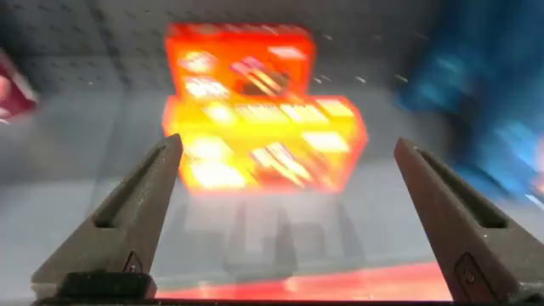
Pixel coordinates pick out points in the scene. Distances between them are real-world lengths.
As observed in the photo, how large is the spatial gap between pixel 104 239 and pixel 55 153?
37.7cm

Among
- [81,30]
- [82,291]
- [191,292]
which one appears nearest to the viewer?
[82,291]

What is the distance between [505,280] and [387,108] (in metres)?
0.439

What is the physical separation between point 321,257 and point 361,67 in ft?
1.106

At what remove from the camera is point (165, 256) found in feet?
0.940

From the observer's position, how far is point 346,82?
0.498 metres

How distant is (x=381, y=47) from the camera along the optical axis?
1.501 ft

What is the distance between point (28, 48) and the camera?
1.221 ft

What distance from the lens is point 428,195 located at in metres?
0.096

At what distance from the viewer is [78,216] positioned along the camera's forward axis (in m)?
0.310

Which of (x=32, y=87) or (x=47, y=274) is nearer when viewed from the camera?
(x=47, y=274)

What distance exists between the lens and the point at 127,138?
384 millimetres

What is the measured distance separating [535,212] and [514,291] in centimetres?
39.8

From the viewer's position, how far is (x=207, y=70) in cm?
40.4

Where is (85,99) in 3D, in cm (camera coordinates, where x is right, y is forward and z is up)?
(-28.7, 42.3, 8.2)

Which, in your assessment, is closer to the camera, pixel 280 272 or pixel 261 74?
pixel 280 272

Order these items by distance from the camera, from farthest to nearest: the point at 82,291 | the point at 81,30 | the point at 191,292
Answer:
the point at 81,30, the point at 191,292, the point at 82,291

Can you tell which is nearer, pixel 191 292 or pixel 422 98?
pixel 191 292

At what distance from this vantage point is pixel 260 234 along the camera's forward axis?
1.017ft

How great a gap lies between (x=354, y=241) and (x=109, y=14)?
1.366 feet

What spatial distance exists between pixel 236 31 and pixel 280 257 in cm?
30.6

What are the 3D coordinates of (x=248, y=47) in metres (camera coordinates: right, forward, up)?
(-0.031, 0.387, 0.148)

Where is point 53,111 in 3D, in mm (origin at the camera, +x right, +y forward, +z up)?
(-321, 404, 60)
